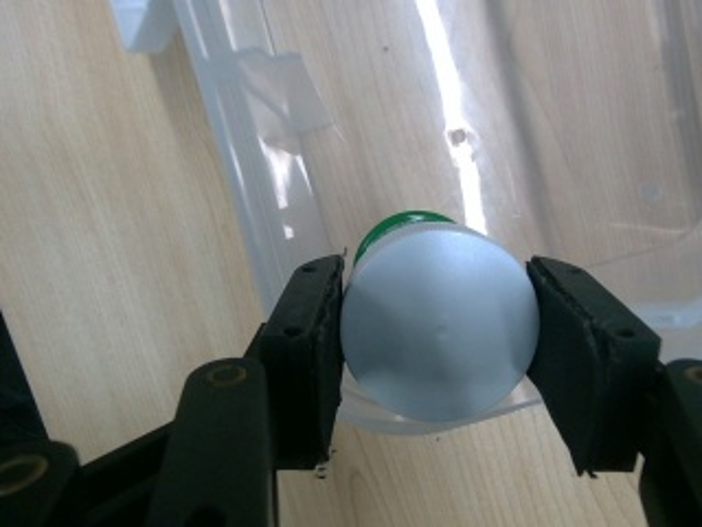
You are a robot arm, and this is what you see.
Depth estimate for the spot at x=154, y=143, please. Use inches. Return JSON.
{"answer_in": 8.5}
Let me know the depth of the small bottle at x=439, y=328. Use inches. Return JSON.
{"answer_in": 3.5}
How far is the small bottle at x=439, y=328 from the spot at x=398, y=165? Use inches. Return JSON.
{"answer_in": 5.3}
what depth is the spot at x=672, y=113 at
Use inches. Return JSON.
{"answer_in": 7.9}
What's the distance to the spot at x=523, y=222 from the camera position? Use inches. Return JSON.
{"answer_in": 8.3}
